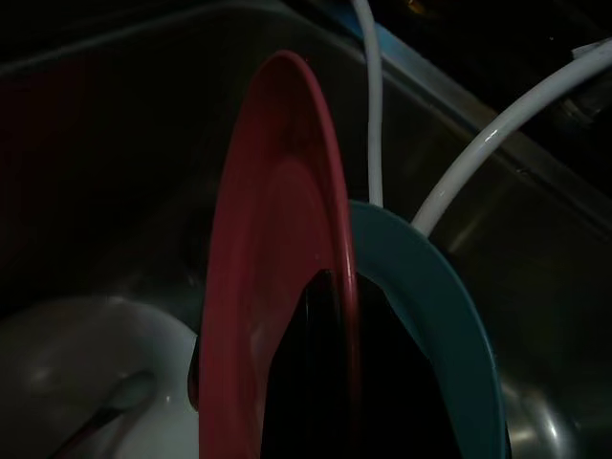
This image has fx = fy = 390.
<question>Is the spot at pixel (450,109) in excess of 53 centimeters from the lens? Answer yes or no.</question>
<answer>no</answer>
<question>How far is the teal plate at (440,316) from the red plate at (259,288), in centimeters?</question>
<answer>8.9 centimeters</answer>
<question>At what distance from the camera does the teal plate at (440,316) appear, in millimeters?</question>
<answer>158 millimeters</answer>
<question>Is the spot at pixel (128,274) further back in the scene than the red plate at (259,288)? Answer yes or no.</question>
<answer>yes</answer>
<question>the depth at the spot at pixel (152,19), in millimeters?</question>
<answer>194 millimeters</answer>
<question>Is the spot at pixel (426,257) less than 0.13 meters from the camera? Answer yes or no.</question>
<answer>no</answer>
